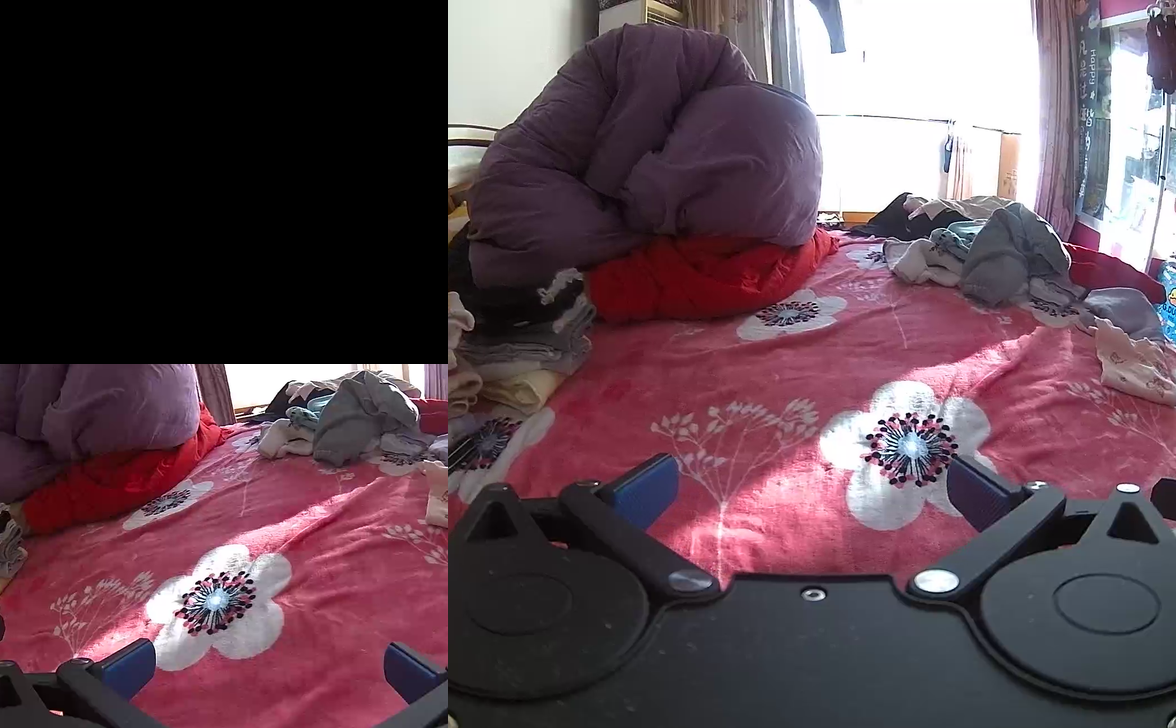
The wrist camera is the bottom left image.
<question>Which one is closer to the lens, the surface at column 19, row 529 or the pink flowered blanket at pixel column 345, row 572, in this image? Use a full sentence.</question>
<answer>Between the pink flowered blanket at pixel column 345, row 572 and the surface at column 19, row 529, the nearer to the camera turns out to be the pink flowered blanket at pixel column 345, row 572.</answer>
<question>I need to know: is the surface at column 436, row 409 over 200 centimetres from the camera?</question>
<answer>no</answer>
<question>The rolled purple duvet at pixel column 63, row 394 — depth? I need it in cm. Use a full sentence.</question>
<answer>The rolled purple duvet at pixel column 63, row 394 lies at roughly 76.8 centimetres from the camera.</answer>
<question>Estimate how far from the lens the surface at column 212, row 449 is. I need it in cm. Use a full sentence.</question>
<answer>The surface at column 212, row 449 sits 109.2 centimetres from the camera.</answer>
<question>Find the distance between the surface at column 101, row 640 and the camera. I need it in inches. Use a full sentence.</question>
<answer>Looking through the camera, the surface at column 101, row 640 is about 19.0 inches away.</answer>
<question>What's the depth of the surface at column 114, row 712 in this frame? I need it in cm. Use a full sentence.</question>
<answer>The distance between the lens and the surface at column 114, row 712 is 6.7 centimetres.</answer>
